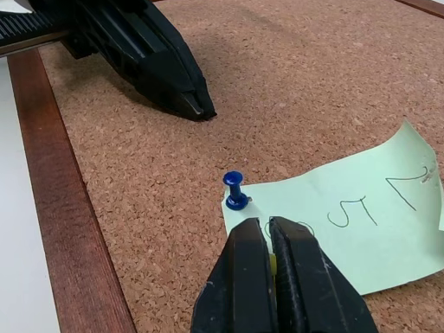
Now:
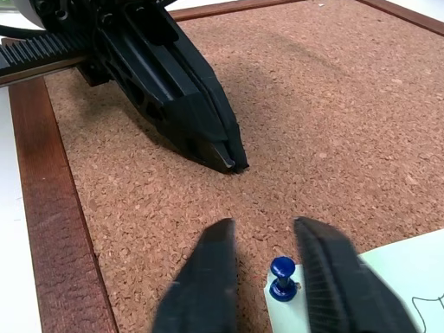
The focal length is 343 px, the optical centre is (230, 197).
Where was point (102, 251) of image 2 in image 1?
[90, 180]
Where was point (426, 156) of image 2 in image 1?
[373, 103]
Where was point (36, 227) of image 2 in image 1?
[35, 164]
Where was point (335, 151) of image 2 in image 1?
[293, 101]
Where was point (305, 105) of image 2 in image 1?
[271, 66]
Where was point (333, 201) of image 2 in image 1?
[287, 139]
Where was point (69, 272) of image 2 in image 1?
[62, 193]
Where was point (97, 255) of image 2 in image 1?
[85, 183]
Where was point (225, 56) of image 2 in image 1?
[203, 28]
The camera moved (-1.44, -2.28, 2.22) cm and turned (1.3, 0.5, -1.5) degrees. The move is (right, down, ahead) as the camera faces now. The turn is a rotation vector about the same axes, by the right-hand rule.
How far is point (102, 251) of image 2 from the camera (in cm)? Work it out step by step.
Match in image 1: (90, 180)
Lens distortion: small
Without the rotation = (90, 180) rotated by (-1.3, -0.5, 1.5) degrees = (87, 184)
Shift in y = 184 - 251 = -67 px
Pixels from centre = 184 - 197 = -13 px
Depth = (focal length · move down - pixels from centre · move ahead) / shift = (343 · (-2.28) - (-13) · 2.22) / (-67) = (-782.04 - (-28.86)) / (-67) = -753.18 / (-67) = 11.2 cm
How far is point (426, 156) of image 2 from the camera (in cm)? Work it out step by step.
Match in image 1: (373, 103)
Lens distortion: small
Without the rotation = (373, 103) rotated by (-1.3, -0.5, 1.5) degrees = (371, 115)
Shift in x = 371 - 426 = -55 px
Pixels from centre = 371 - 230 = 141 px
Depth = (focal length · move right - pixels from centre · move ahead) / shift = (343 · (-1.44) - 141 · 2.22) / (-55) = (-493.92 - 313.02) / (-55) = -806.94 / (-55) = 14.7 cm
